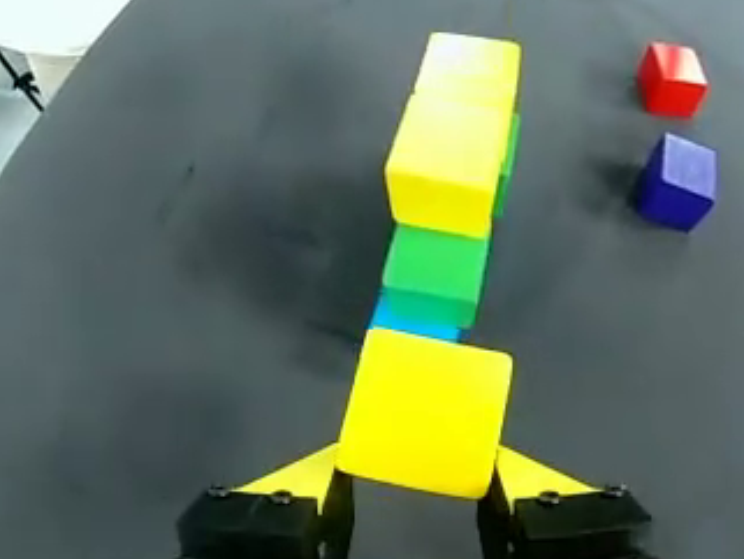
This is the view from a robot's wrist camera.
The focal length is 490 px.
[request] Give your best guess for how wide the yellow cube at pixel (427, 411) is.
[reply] 3.1cm
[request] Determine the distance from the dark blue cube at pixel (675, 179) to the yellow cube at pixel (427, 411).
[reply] 17.1cm
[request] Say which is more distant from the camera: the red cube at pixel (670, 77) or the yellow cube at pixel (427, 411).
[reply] The red cube
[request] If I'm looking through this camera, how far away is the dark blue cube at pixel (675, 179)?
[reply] 19.8cm
